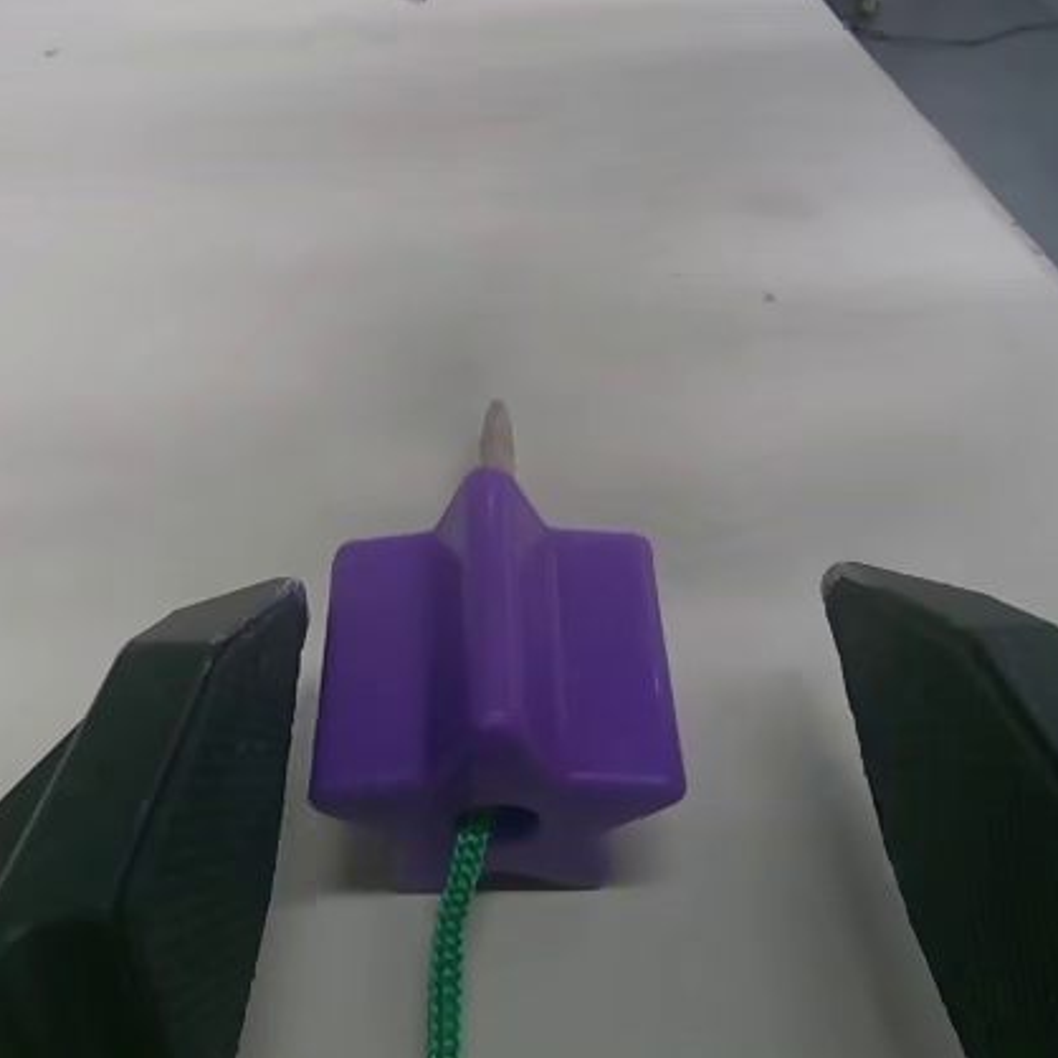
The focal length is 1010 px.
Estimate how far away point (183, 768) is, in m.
0.063
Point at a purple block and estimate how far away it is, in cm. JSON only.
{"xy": [497, 674], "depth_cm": 7.7}
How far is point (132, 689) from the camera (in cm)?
6.9
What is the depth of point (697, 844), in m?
0.099
